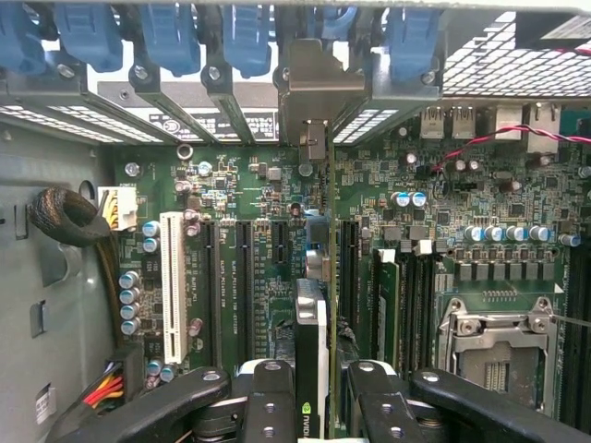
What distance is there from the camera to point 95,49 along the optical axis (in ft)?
0.294

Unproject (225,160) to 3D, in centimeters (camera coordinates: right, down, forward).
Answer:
(-4.0, -3.8, 21.2)

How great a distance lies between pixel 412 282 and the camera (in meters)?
0.217

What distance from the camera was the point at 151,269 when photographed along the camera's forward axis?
0.694 feet

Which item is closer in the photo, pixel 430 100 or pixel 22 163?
pixel 430 100

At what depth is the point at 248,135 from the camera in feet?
0.594

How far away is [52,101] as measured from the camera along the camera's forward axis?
0.106m

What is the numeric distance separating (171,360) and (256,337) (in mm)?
50

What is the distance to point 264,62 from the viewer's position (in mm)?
96

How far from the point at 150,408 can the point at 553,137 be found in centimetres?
18.1

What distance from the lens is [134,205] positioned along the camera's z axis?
0.671 ft

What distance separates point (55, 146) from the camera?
6.54 inches

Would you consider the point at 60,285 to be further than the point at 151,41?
Yes

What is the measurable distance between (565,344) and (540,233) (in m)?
0.077

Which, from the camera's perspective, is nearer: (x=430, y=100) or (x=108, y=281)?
(x=430, y=100)

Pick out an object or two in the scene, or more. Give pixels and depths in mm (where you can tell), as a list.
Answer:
- green RAM stick (388, 304): 200 mm
- CPU socket (495, 341): 221 mm
- motherboard (241, 185): 213 mm
- gpu (312, 322)

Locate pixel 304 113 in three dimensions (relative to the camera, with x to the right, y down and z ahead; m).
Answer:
(0.003, -0.039, 0.126)

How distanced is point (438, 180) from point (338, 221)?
6.4 centimetres
